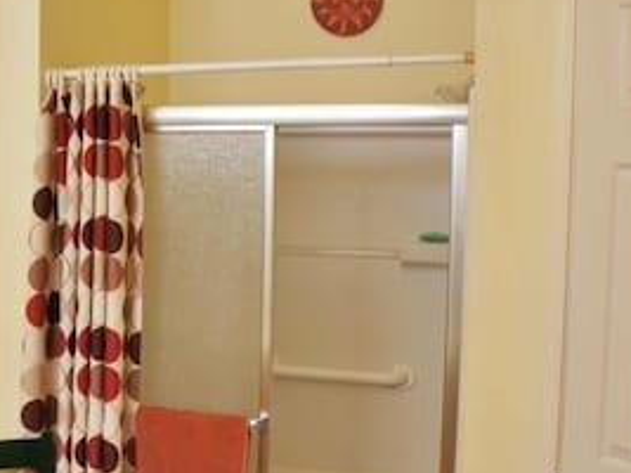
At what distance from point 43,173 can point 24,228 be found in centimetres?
21

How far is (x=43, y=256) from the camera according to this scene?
3117mm

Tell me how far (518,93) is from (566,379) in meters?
0.69

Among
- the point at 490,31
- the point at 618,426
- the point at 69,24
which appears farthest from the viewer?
the point at 69,24

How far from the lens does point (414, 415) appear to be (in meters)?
3.84

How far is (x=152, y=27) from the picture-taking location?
12.6 feet

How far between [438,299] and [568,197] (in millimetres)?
1409

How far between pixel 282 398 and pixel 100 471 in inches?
38.8

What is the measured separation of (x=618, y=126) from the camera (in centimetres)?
236

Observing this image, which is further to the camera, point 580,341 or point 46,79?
point 46,79

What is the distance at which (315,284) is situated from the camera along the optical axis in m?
3.94

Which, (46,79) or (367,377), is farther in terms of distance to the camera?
(367,377)

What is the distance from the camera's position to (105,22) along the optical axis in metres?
3.54

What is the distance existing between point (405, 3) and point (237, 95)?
0.64 meters

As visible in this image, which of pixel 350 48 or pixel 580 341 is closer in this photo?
pixel 580 341

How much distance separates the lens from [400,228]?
3.85 meters

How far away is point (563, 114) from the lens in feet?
8.12

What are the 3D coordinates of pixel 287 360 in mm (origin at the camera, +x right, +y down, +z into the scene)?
(-103, 443, 3938)

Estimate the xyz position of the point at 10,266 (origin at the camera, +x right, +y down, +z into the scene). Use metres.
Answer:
(-0.92, 0.09, 3.23)

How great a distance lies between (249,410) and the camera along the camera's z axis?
3.17 m

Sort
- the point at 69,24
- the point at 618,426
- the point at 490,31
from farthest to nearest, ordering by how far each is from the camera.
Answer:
the point at 69,24, the point at 490,31, the point at 618,426

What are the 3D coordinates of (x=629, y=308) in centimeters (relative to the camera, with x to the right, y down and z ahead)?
(62, 15, 231)

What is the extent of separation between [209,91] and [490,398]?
5.46 feet
